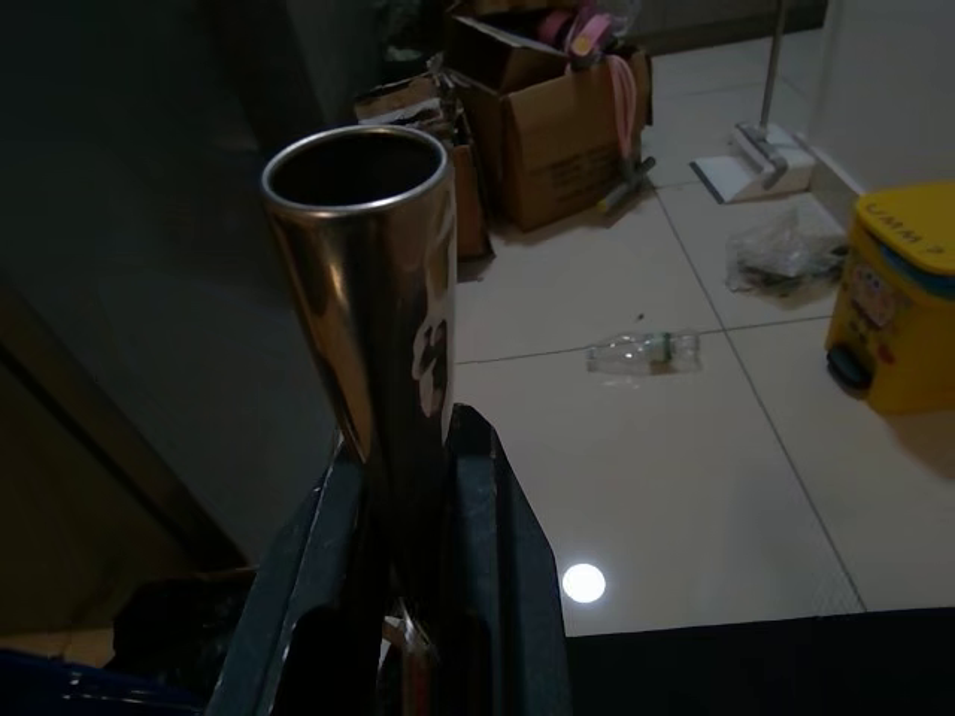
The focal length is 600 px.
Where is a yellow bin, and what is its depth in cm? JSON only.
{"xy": [903, 293], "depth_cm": 80.2}
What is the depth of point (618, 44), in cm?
130.2
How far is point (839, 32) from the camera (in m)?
1.199
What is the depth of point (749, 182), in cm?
138.5
